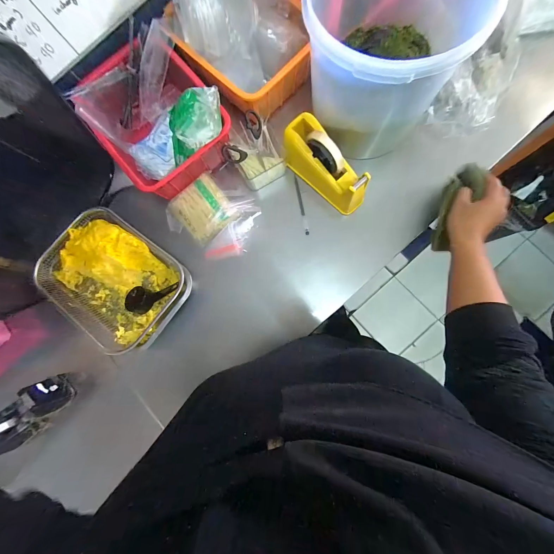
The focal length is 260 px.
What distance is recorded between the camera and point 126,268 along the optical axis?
56.0 centimetres

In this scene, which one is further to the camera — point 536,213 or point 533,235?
point 533,235

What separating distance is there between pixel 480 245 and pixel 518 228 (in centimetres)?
100.9

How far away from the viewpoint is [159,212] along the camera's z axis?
2.112ft

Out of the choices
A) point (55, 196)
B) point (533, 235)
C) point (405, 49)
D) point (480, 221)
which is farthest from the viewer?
point (533, 235)

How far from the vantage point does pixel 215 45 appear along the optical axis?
0.514 meters

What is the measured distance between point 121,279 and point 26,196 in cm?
36.1

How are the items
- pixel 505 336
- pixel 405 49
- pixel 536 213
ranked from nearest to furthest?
pixel 505 336
pixel 405 49
pixel 536 213

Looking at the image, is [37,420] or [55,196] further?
[55,196]

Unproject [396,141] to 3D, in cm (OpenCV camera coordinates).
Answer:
(26.7, -30.1, 57.7)

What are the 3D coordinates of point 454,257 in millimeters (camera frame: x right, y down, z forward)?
(291, -31, 425)

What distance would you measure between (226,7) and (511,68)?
0.583m

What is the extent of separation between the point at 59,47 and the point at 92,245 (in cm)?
36.9

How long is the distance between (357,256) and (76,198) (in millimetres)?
831

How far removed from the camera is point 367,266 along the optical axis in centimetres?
66.2

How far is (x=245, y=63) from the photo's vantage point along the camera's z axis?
0.542 m

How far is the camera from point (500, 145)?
23.17 inches

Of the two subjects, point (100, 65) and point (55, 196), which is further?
point (55, 196)

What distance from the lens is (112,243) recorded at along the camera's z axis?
544mm

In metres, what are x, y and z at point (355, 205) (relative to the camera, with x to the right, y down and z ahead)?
(0.164, -0.149, 0.545)

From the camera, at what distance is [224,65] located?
535 millimetres

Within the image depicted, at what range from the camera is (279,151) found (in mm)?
577

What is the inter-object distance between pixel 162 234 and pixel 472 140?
0.788 meters
